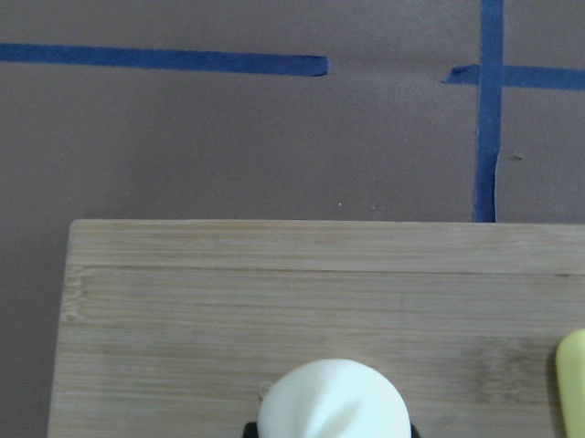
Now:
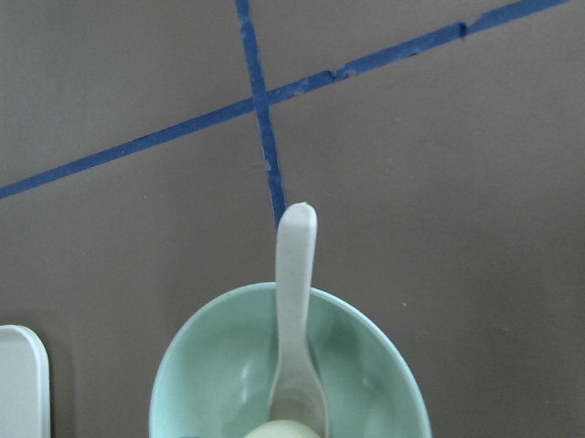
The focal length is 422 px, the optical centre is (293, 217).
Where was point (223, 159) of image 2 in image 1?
out of view
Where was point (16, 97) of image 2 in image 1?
out of view
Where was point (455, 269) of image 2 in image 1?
out of view
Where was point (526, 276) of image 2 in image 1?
out of view
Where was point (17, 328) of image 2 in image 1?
out of view
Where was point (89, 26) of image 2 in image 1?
out of view
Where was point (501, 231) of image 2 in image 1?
out of view
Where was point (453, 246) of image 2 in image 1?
out of view
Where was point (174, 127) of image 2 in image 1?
out of view
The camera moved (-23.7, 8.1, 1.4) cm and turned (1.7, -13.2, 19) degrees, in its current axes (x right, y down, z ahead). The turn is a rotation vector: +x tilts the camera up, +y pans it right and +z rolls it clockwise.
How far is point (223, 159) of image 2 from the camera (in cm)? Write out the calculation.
In image 1: out of view, so can't triangulate
Depth by eye ≈ 28.4 cm
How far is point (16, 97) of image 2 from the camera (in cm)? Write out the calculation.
In image 1: out of view, so can't triangulate
Depth by eye ≈ 36.3 cm
